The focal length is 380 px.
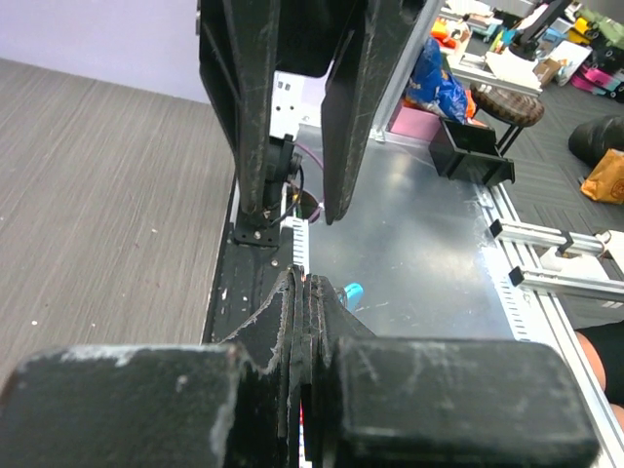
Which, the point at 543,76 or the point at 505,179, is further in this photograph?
the point at 543,76

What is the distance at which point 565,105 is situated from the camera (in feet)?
11.963

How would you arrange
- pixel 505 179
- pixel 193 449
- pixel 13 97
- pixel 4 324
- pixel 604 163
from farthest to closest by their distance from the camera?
pixel 604 163 > pixel 505 179 > pixel 13 97 > pixel 4 324 > pixel 193 449

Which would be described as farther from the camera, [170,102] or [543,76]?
[543,76]

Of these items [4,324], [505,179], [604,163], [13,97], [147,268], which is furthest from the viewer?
[604,163]

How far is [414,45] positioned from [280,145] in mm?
399

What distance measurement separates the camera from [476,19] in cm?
118.7

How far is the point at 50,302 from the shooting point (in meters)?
0.453

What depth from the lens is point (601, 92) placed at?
4.036m

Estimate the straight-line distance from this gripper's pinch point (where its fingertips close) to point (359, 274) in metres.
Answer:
0.458

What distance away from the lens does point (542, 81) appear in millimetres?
3818

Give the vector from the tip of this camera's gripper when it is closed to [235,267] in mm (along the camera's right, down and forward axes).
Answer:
(-108, 27, 402)

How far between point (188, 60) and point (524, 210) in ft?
7.211

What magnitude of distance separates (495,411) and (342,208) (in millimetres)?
122

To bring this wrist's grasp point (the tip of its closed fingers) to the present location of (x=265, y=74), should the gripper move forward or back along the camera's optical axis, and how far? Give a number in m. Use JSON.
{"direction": "back", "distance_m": 0.023}

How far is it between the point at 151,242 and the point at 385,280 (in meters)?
0.354

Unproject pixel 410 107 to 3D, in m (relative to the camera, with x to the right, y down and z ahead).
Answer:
(0.215, -0.281, 0.835)

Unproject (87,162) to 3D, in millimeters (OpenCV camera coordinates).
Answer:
(-361, -118, 607)

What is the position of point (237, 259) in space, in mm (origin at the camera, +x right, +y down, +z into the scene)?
(-110, 35, 559)

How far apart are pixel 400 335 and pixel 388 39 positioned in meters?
0.474

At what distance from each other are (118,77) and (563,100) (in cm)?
425.0

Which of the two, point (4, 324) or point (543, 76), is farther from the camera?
point (543, 76)

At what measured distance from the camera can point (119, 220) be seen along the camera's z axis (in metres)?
0.552

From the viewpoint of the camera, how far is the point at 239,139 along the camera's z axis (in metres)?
0.151

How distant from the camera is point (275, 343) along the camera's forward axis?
0.079 metres

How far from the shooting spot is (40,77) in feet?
2.335

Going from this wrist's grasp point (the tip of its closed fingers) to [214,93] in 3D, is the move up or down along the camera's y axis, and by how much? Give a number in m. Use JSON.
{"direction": "up", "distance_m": 0.080}
